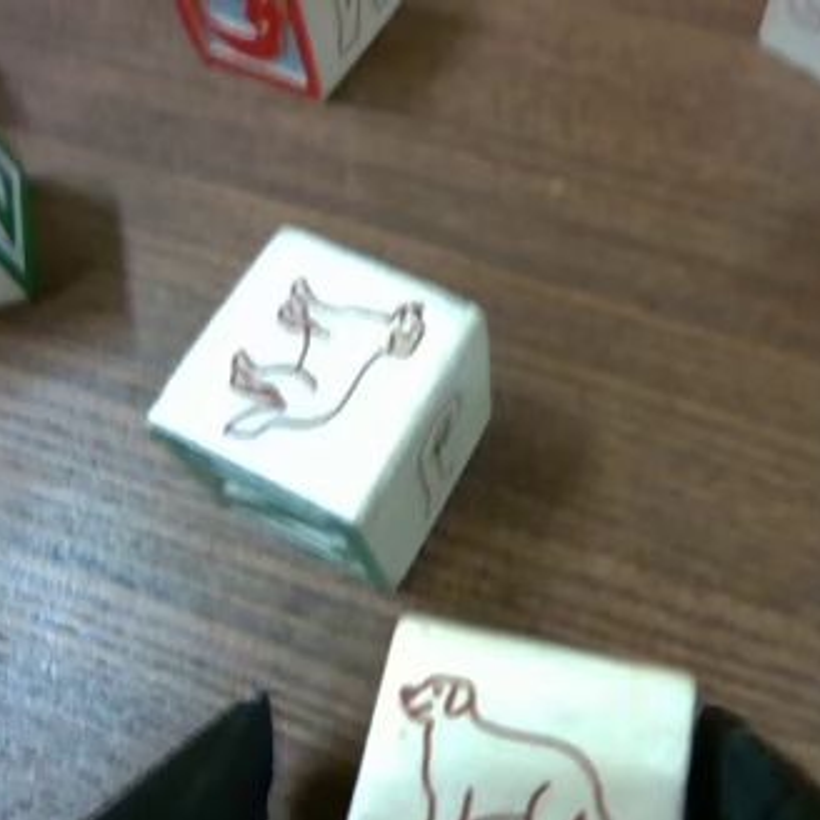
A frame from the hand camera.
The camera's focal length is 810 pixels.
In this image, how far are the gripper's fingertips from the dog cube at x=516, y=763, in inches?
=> 0.7 inches
